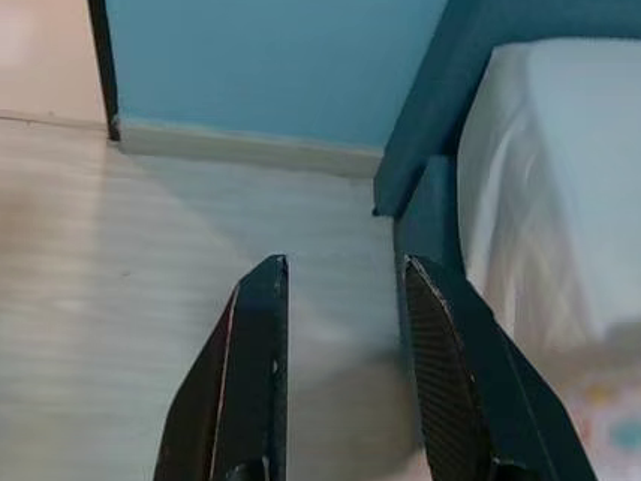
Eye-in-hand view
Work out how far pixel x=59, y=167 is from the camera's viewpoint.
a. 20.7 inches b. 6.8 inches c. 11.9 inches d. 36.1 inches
d. 36.1 inches
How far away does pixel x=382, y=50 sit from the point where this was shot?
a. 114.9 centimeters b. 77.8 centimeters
b. 77.8 centimeters
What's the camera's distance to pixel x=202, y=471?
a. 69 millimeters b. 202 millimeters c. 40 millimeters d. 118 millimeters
a. 69 millimeters
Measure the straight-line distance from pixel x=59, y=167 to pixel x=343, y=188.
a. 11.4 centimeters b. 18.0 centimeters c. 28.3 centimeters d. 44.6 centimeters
d. 44.6 centimeters
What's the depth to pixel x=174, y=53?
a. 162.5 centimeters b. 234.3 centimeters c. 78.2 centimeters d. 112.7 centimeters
c. 78.2 centimeters
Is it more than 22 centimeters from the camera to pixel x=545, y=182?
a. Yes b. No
a. Yes
